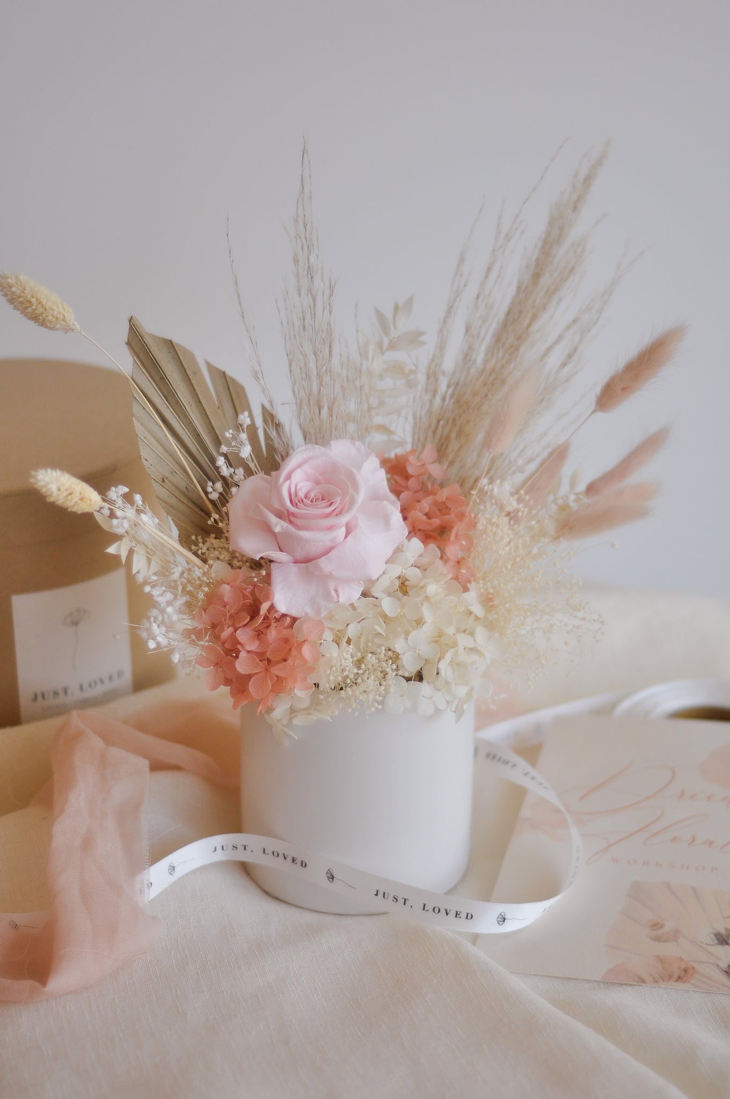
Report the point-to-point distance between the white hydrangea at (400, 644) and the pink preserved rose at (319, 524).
6.3 cm.

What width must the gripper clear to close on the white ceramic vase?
10.0 cm.

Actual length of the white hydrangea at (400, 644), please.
10.0 cm.

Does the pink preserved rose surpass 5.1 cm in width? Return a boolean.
True

